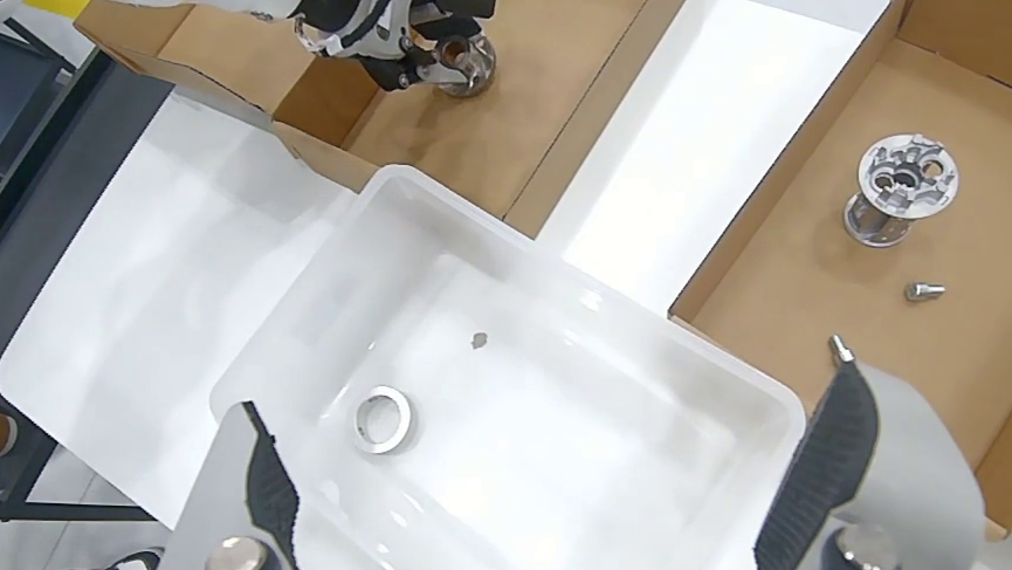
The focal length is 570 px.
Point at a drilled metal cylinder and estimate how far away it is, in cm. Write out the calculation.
Pixel: (896, 185)
Edges: (866, 149), (918, 220)
Span in pixels = √((918 − 866)² + (220 − 149)²) = 88 px
Actual span ≈ 5.4 cm
Distance from the camera = focal length × actual span ÷ span in pixels = 570 × 5.4 ÷ 88 = 35.0 cm
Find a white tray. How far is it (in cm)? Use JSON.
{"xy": [583, 280], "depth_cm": 33.2}
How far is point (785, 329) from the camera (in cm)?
38.5
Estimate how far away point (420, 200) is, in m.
0.376
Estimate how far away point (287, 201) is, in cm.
47.2
